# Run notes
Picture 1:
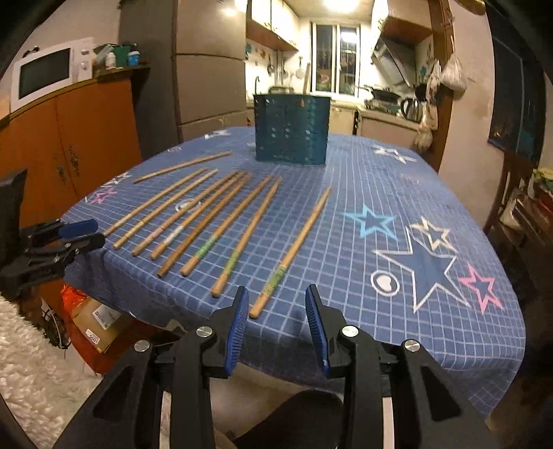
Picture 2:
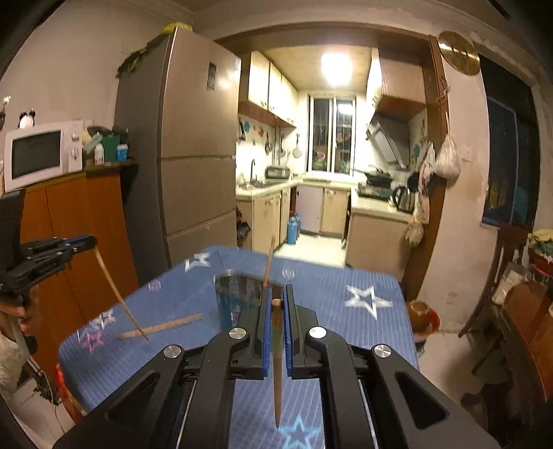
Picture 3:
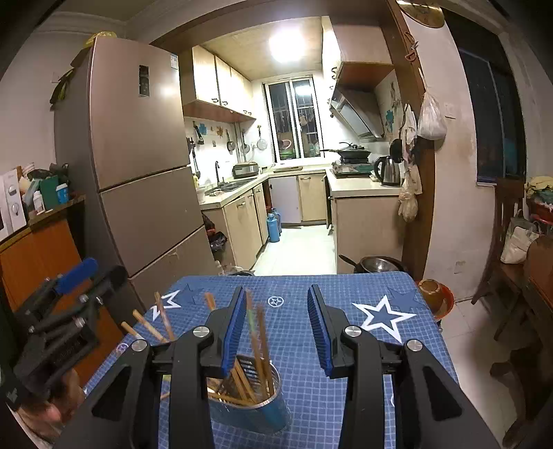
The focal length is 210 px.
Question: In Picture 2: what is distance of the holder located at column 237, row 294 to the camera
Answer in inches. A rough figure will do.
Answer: 14

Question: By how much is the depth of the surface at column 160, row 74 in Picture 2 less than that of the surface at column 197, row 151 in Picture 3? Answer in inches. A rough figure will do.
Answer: 58

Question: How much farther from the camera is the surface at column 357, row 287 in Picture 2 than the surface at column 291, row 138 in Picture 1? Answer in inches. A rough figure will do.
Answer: 11

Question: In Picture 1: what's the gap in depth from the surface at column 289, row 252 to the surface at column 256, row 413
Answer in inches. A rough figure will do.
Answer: 16

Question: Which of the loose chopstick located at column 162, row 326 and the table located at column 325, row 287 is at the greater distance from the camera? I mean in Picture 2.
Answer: table

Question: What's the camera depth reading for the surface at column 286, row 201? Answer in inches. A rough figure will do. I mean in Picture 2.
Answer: 103

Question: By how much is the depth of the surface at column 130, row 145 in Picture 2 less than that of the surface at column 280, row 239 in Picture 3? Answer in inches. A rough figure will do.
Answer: 74

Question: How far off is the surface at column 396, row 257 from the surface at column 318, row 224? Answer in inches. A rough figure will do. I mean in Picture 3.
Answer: 64

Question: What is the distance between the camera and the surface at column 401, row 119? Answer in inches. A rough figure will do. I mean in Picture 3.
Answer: 44

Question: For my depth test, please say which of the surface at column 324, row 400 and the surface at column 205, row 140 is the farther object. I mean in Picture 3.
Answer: surface at column 205, row 140

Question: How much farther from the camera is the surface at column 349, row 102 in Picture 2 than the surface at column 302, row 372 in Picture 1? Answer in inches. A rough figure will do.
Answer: 106

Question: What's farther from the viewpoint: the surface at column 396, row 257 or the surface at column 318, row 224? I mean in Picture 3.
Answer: surface at column 318, row 224

